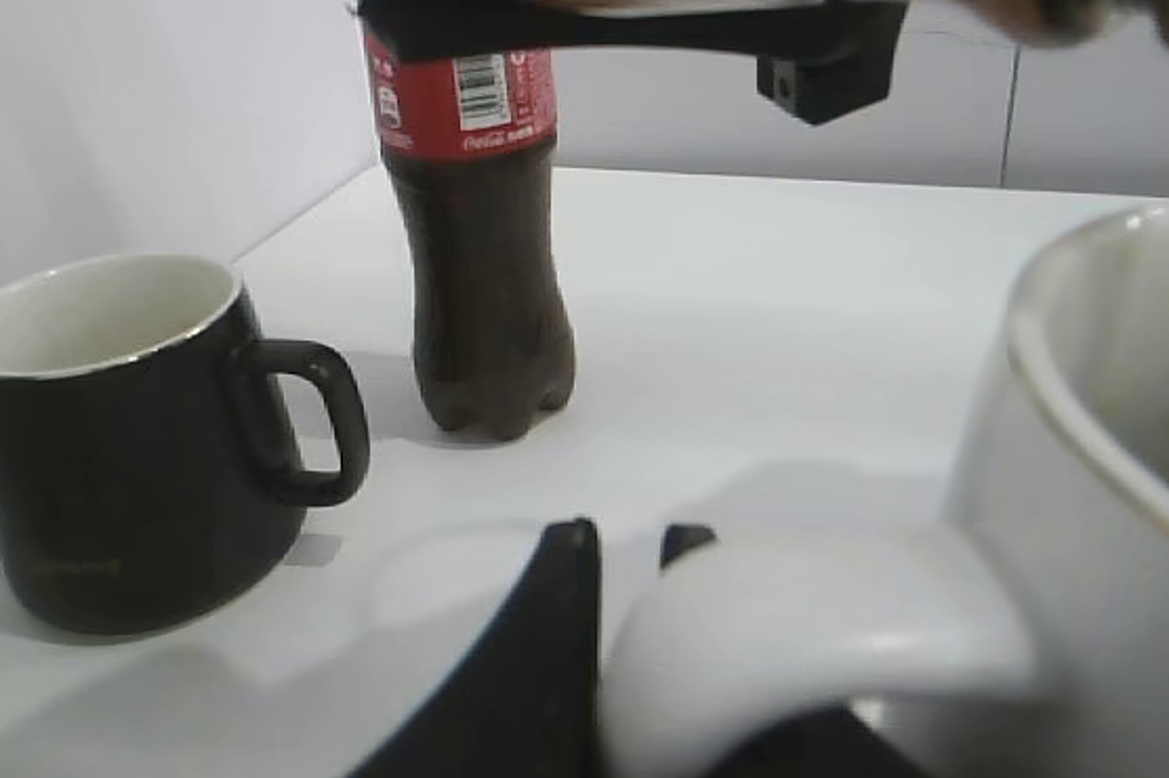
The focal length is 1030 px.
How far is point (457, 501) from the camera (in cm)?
35.4
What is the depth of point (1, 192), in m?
0.405
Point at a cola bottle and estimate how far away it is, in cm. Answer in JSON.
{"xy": [474, 230], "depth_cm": 34.9}
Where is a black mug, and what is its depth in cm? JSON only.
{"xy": [122, 430], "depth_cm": 28.1}
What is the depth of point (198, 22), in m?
0.508
